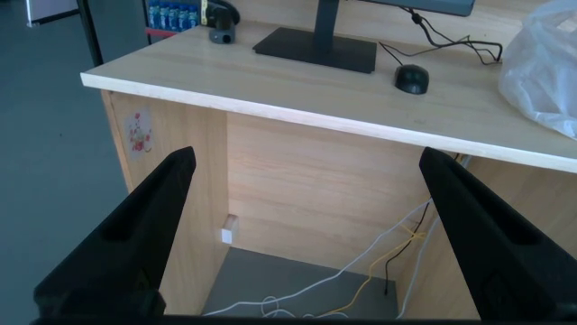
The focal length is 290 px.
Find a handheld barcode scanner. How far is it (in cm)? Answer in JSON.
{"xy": [224, 23], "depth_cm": 55.4}
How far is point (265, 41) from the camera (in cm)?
55.9
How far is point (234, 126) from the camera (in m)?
0.88
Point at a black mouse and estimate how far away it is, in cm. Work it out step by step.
Position in the image: (412, 78)
Opposite edges: (395, 79), (428, 79)
Size in the image = 428 - 395 = 33 px
Real size ~ 5.0 cm
Depth = focal length * real size / size in the image = 290 * 5.0 / 33 = 43.9 cm
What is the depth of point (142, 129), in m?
0.52
